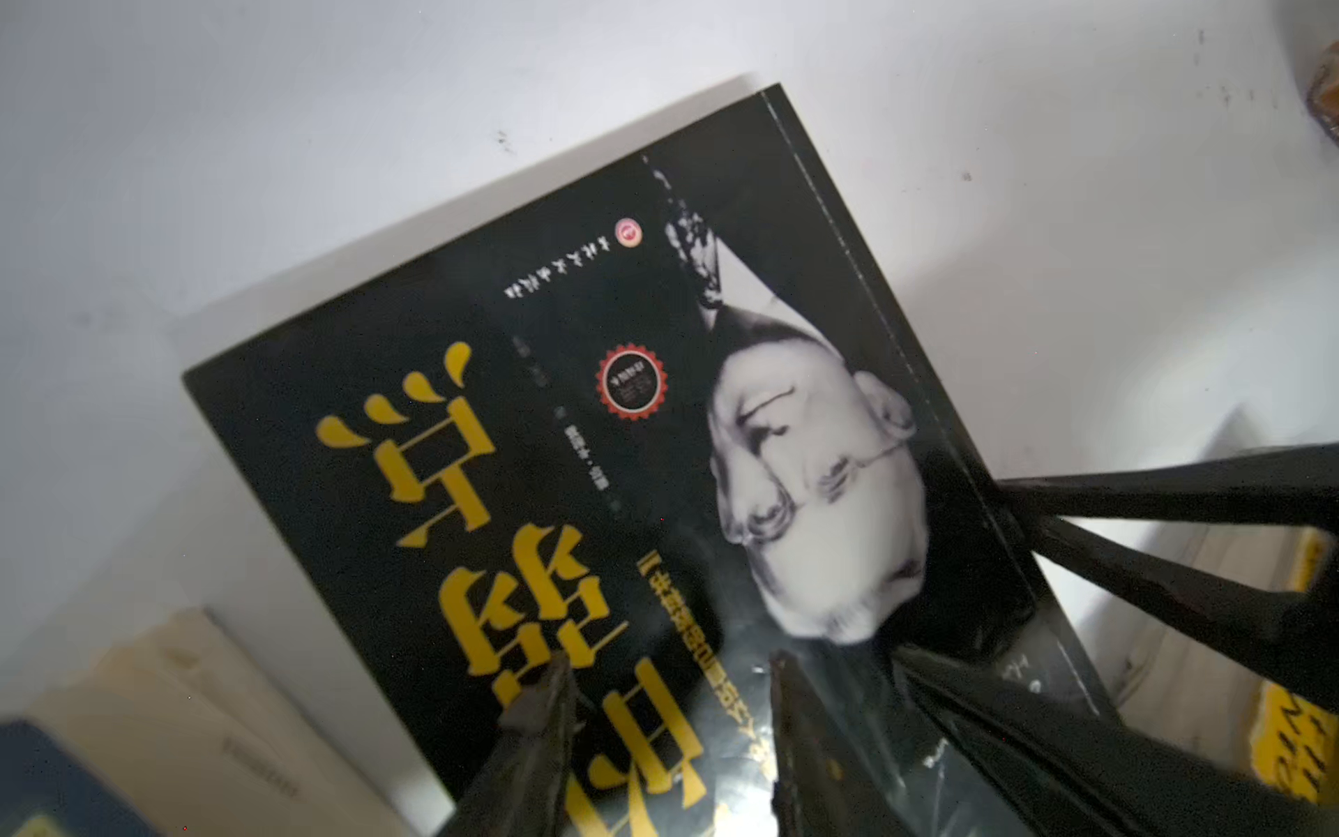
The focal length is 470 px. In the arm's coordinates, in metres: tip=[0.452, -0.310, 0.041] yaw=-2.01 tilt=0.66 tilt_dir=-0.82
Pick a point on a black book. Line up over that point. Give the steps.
Black book: at (611, 437)
Spot straight below the gripper: (656, 660)
Gap right in the picture ≈ -0.011 m
Gap up in the picture ≈ 0.045 m
Picture right, in the arm's axes = (cos(yaw), sin(yaw)) = (cos(-2.01), sin(-2.01)) = (-0.425, -0.905)
Picture up, in the arm's axes = (-sin(yaw), cos(yaw)) = (0.905, -0.425)
Move = gap right * picture right + gap up * picture up = -0.011 * (-0.425, -0.905) + 0.045 * (0.905, -0.425) = (0.045, -0.009) m
New position = tip + move = (0.452, -0.310) + (0.045, -0.009) = (0.497, -0.319) m
Length of the move = sqrt(0.045^2 + (-0.009)^2) = 0.046 m
Lined up to begin with (within 0.02 m)? 0.046 >= 0.02, so no
